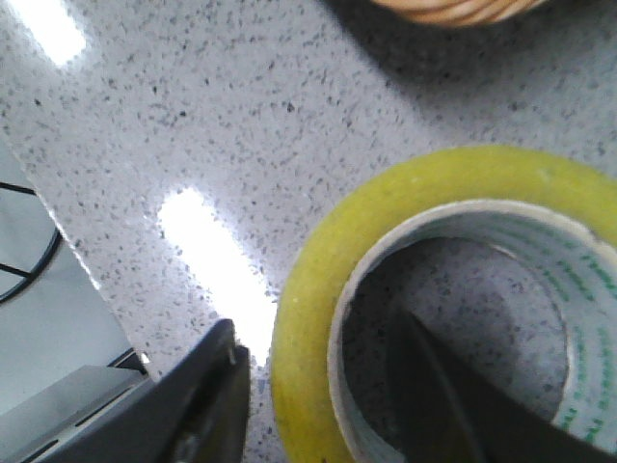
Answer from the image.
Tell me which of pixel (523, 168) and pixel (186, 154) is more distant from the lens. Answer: Between pixel (523, 168) and pixel (186, 154), the object deeper in the scene is pixel (186, 154).
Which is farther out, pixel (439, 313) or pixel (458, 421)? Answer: Of pixel (439, 313) and pixel (458, 421), the more remote from the camera is pixel (439, 313).
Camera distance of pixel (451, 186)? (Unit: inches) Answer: The distance from the camera to pixel (451, 186) is 4.7 inches.
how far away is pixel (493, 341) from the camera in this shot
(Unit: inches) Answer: The distance from the camera to pixel (493, 341) comes out to 6.3 inches.
